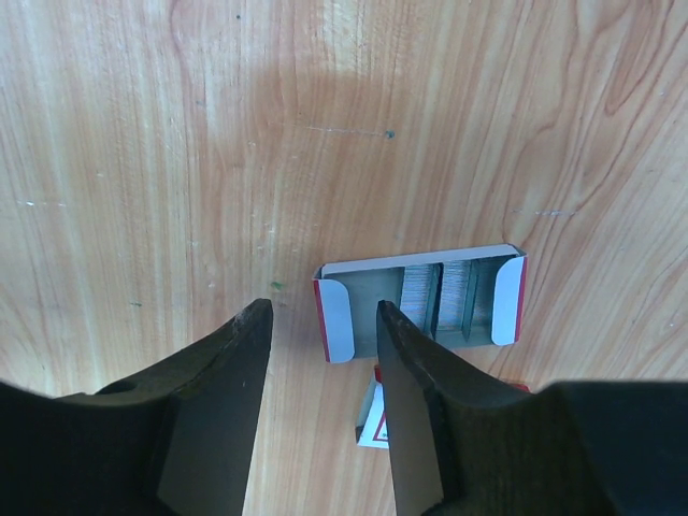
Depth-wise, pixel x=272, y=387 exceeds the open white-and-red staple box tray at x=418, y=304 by 2.8 centimeters.
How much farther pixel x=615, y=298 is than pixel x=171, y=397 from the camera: 9.4 centimeters.
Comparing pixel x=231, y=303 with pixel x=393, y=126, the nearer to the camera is pixel x=393, y=126.
